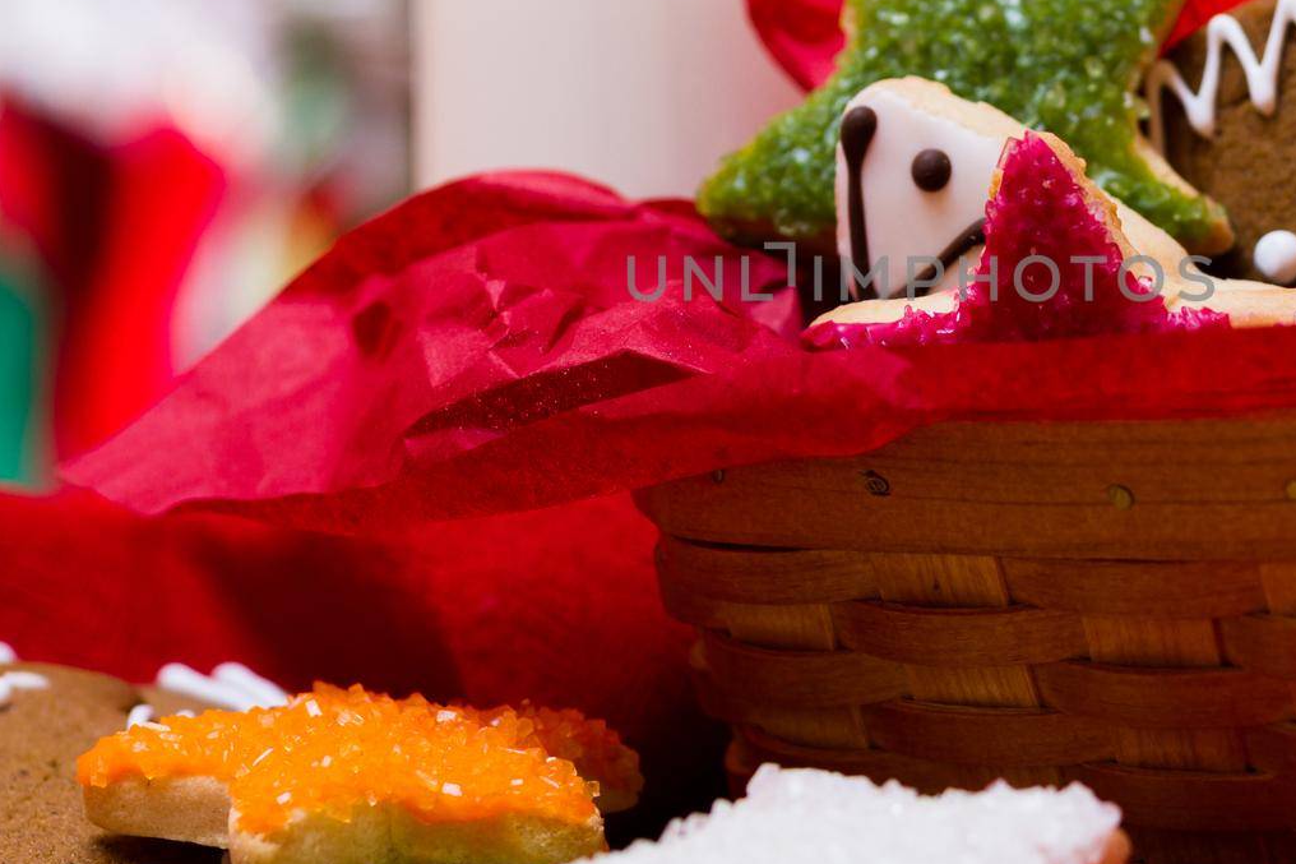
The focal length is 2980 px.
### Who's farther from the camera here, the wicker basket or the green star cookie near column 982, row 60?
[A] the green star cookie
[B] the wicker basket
[A]

